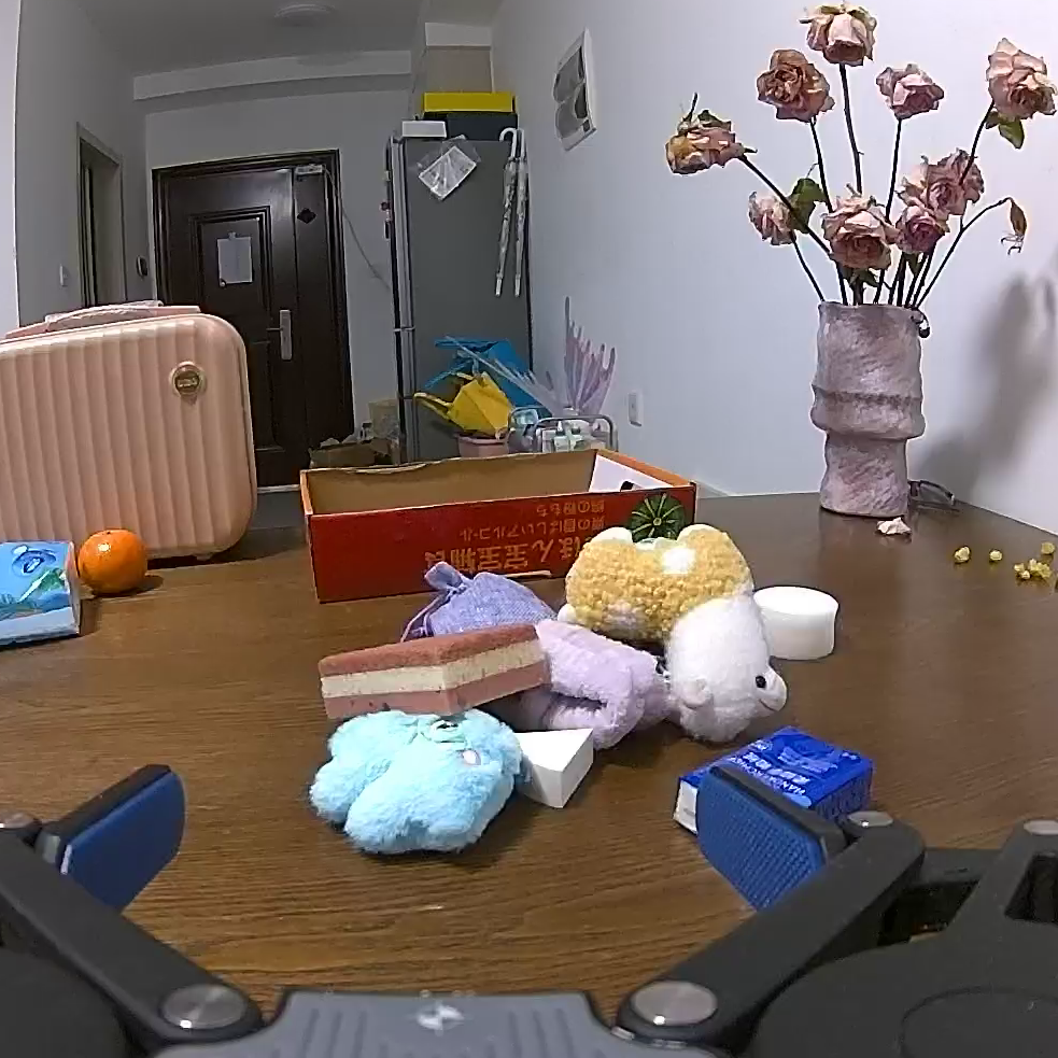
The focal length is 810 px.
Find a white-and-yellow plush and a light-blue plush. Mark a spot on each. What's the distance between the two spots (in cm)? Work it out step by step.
White-and-yellow plush: at (629, 590), depth ≈ 41.7 cm
Light-blue plush: at (401, 779), depth ≈ 31.7 cm
Offset in the image plane ≈ 13.6 cm
Depth offset = 41.7 - 31.7 = 10.0 cm
Total distance = √(offset in the image plane² + depth offset²) = √(13.6² + 10.0²) = 16.9 cm
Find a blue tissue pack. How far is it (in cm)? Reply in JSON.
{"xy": [1, 595], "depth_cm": 53.5}
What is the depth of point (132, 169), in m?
3.970
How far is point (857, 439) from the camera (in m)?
0.794
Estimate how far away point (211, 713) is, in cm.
44.5
